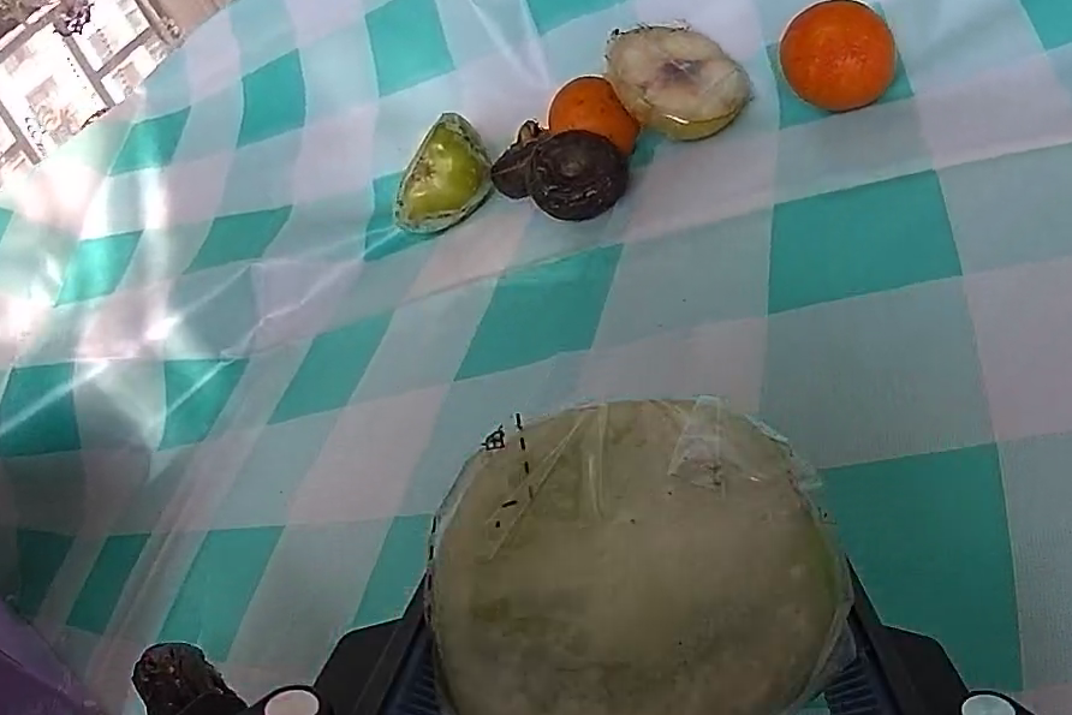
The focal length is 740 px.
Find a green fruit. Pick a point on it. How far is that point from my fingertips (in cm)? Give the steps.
Where the fingertips would meet: at (646, 587), depth ≈ 12.9 cm
Green fruit: at (444, 180), depth ≈ 32.4 cm
Ahead = object depth - fingertip depth = 32.4 - 12.9 = 19.5 cm
Right of the fingertips ≈ -9.1 cm
Down from the fingertips ≈ -12.9 cm
Distance = √(ahead² + right² + down²) = √(19.5² + (-9.1)² + (-12.9)²) = 25.1 cm
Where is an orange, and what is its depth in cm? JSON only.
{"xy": [838, 49], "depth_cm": 24.5}
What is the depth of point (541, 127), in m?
0.336
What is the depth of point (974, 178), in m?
0.208
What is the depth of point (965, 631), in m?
0.122
